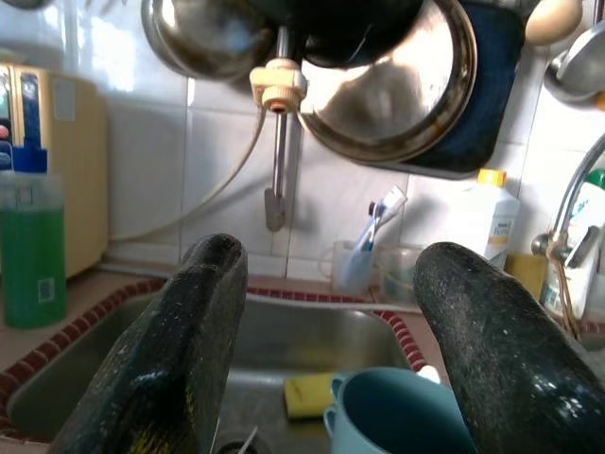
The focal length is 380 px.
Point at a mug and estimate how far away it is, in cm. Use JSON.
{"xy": [388, 410], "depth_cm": 25.8}
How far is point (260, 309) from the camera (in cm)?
59.9
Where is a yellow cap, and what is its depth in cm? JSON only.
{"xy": [494, 177], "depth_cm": 57.9}
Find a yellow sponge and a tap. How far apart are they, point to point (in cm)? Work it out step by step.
Yellow sponge: at (307, 394), depth ≈ 57.4 cm
Tap: at (570, 255), depth ≈ 59.7 cm
Offset in the image plane ≈ 46.6 cm
Depth offset = 59.7 - 57.4 = 2.3 cm
Total distance = √(offset in the image plane² + depth offset²) = √(46.6² + 2.3²) = 46.7 cm
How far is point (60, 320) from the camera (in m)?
0.447
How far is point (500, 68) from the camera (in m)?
0.563
